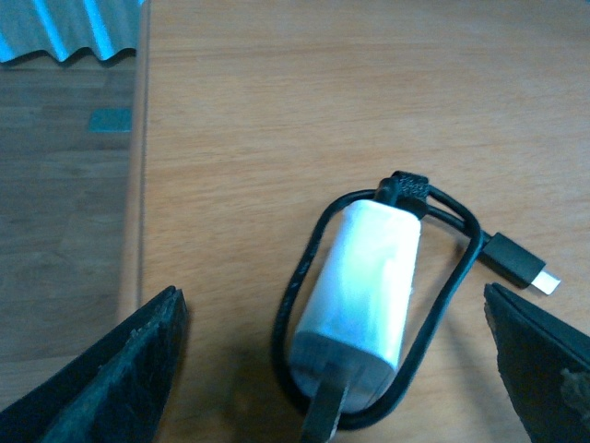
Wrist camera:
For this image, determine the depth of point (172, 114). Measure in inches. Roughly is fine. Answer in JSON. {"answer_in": 8}
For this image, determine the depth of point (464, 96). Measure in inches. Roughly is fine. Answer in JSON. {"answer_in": 10}
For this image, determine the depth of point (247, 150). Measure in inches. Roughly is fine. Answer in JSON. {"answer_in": 7}
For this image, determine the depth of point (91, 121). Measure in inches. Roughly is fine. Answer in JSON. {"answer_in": 43}
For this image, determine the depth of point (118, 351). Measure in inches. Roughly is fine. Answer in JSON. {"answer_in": 3}
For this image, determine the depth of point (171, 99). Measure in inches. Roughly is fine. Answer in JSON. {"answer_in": 9}
